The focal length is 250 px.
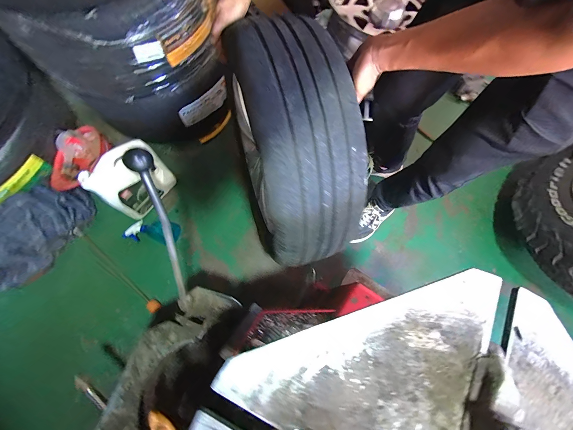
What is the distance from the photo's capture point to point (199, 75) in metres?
0.947

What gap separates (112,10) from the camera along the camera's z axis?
60.9 centimetres

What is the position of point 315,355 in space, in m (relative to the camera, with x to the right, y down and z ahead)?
(0.039, 0.188, 0.341)

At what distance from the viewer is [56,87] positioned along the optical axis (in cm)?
99.2

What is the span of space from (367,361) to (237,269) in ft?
2.236

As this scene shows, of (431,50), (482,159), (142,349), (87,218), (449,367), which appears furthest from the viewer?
(87,218)

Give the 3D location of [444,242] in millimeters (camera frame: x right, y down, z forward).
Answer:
(640, 110, 1031)

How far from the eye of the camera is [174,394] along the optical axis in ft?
2.549

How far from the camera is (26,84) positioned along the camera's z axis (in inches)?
33.48

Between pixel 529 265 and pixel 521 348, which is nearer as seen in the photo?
pixel 521 348

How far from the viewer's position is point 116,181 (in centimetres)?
81.3

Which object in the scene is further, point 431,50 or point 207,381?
point 207,381

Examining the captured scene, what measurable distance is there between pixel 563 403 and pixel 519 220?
789 millimetres

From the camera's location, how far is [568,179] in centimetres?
85.2

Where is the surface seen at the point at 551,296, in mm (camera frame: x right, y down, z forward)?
(1052, 322, 1010)

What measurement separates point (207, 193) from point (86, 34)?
1.891ft

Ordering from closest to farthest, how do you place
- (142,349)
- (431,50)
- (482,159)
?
(431,50)
(482,159)
(142,349)

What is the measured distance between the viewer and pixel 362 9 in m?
0.850

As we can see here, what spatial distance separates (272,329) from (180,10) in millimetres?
883

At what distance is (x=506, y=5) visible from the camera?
0.328m

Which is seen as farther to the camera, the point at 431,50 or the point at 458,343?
the point at 431,50

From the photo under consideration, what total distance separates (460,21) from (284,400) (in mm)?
577

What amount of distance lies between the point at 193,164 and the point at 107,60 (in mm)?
443
